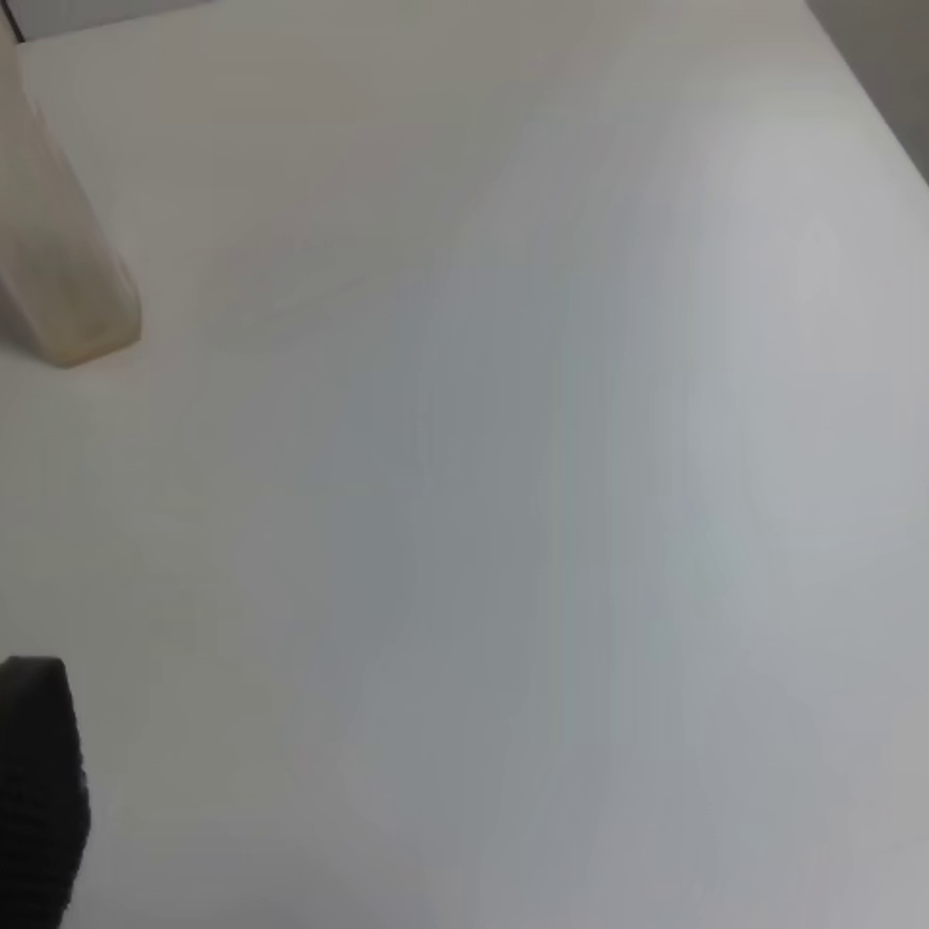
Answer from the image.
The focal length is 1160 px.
**How far does the arm still need to advance before the fingertips are even with the bottle at (26, 211)? In mm, please. Leave out the unit.**
338

**left or right to line up w/ the bottle at (26, 211)?**
left

